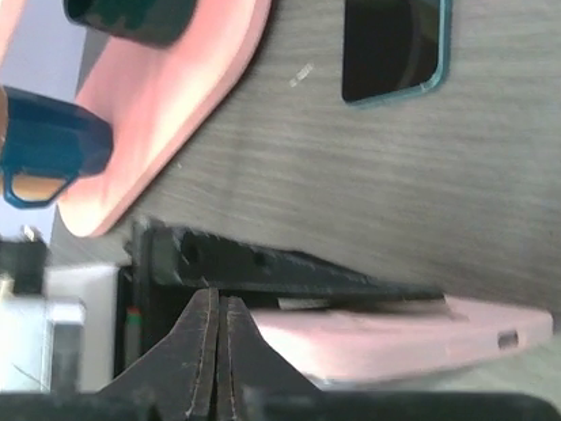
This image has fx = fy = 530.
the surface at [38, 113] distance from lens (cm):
47
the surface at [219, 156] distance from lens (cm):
45
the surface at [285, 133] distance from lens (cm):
40
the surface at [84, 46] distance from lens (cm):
69
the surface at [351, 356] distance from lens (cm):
16
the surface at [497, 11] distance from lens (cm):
29
